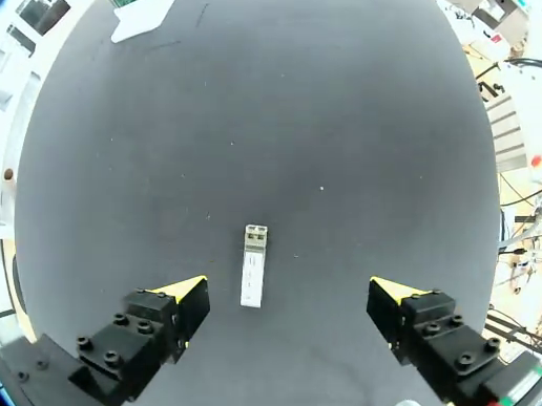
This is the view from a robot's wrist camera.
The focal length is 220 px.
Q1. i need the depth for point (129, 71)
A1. 169 millimeters

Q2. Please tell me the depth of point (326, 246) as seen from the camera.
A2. 148 millimeters

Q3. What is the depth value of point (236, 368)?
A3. 142 millimeters

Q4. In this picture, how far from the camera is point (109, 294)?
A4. 152 millimeters

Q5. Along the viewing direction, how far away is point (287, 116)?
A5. 156 millimeters

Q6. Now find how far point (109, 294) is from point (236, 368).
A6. 131 millimeters

